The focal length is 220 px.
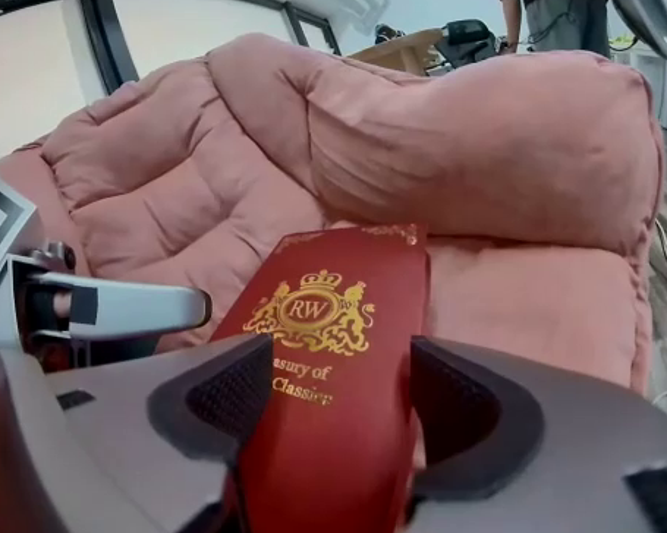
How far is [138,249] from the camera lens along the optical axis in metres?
0.260

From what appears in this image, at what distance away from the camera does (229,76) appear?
298mm

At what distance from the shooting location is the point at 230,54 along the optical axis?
11.43 inches

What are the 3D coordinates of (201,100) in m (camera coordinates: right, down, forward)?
(-0.248, -0.294, 0.299)

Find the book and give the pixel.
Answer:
(323, 404)

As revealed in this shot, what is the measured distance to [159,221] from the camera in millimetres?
279

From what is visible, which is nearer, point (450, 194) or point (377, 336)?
point (377, 336)

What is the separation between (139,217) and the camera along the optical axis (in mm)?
267

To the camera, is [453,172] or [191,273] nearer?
[453,172]

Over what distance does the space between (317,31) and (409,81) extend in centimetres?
292.6

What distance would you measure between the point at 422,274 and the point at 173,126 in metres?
0.431

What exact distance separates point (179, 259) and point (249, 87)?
1.004 feet

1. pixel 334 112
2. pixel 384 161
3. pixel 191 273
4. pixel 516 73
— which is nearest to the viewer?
pixel 516 73

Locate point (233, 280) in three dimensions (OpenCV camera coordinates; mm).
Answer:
(-135, 21, 288)

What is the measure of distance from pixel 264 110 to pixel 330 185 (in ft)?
0.591

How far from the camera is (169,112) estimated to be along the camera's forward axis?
270 mm

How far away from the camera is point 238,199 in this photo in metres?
0.308

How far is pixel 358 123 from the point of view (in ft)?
0.657
